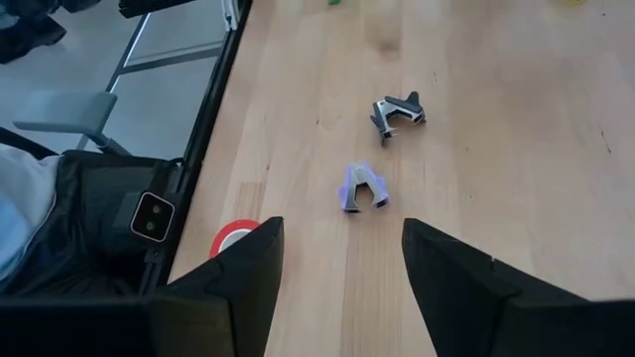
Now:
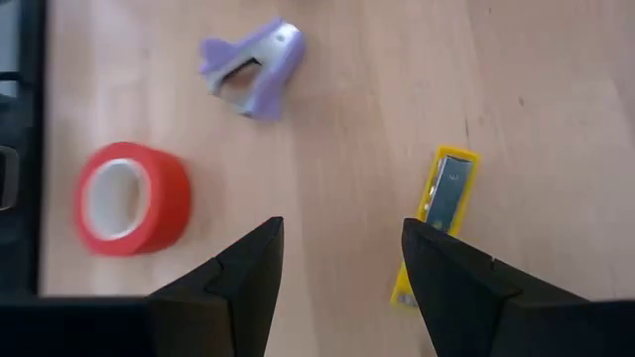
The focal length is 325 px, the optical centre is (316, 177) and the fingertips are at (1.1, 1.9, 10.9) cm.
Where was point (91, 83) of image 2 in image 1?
[228, 178]
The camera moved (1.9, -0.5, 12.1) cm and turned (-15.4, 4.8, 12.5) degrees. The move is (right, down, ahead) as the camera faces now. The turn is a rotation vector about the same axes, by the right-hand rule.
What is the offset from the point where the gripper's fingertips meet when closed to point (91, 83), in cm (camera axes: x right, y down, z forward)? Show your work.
Same point in image 1: (228, 178)
Lens distortion: small
With the camera's turn undone = (228, 178) rotated by (15.4, -4.8, -12.5) degrees = (188, 112)
Parallax in x = 188 − 91 = 97 px
Pixels from centre = 188 − 316 = -128 px
Depth = (focal length × move right − pixels from centre × move ahead) / parallax = (325 × 1.9 − (-128) × 12.1) / 97 = (617.5 − (-1548.8)) / 97 = 2166.3 / 97 = 22.3 cm
Right of the camera ≈ -15.6 cm
Down from the camera ≈ -6.5 cm
From the fingertips = (right, down, depth) − fingertips = (-15.6, -6.5, 22.3) − (1.1, 1.9, 10.9) = (-16.7, -8.4, 11.4) cm
If I closed now, would that point be between the fingertips? no
